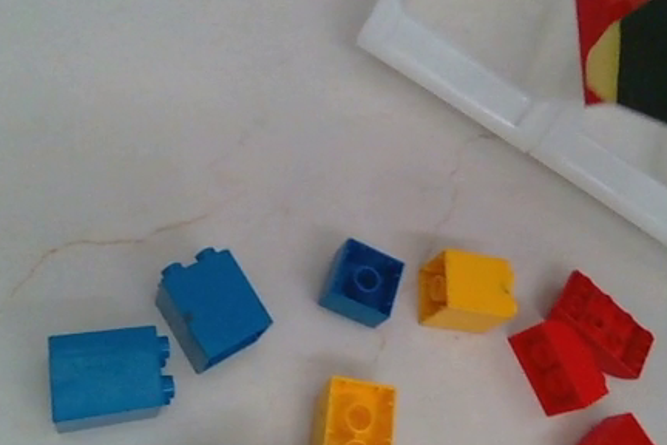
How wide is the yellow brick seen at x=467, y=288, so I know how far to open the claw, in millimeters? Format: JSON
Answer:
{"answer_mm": 47}
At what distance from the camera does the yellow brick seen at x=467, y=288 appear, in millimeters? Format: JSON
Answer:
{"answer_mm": 301}
